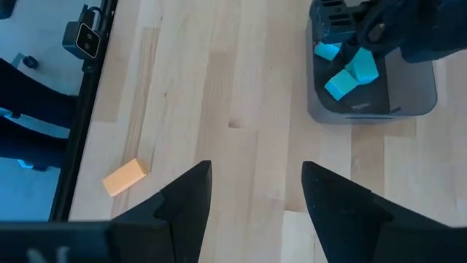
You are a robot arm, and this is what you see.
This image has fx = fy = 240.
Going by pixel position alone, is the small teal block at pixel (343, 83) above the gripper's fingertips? Yes.
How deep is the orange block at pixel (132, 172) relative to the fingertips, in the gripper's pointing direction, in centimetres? Approx. 22.0 cm.
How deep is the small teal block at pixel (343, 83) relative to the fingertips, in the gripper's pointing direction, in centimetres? Approx. 25.3 cm.
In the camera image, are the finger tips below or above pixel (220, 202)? Above.
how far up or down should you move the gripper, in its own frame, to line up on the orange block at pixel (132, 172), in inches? Down: 5.2 in.
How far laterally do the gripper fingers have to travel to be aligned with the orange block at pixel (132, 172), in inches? Left: 6.6 in.
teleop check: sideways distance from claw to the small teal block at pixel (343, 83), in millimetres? Right: 151 mm.
